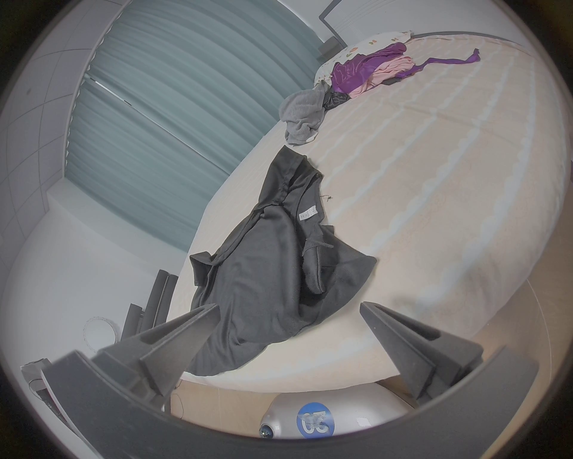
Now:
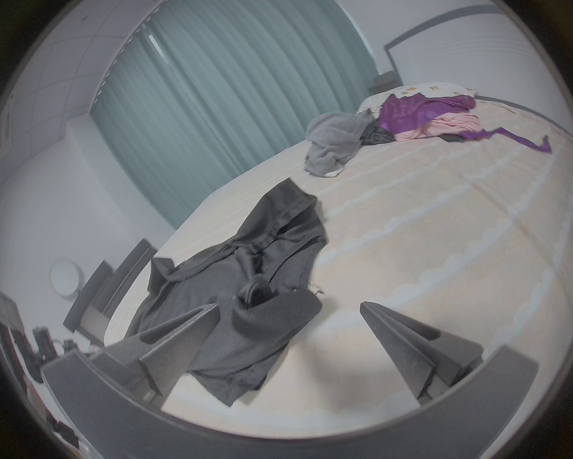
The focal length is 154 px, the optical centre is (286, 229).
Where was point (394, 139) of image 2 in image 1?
[349, 97]
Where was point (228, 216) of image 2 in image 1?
[239, 204]
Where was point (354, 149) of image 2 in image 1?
[321, 115]
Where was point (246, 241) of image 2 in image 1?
[268, 200]
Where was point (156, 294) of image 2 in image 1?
[204, 284]
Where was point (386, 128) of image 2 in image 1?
[340, 91]
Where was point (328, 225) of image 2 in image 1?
[319, 168]
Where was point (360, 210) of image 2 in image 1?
[337, 151]
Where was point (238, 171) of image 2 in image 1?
[225, 173]
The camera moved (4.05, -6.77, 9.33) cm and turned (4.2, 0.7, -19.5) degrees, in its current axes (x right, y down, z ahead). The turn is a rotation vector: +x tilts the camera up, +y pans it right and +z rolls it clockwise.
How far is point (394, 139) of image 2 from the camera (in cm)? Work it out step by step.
Same point in image 1: (349, 97)
Lens distortion: too large to triangulate
Depth ~ 31.6 cm
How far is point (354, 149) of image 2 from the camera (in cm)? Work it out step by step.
Same point in image 1: (321, 115)
Lens distortion: too large to triangulate
Depth ~ 36.8 cm
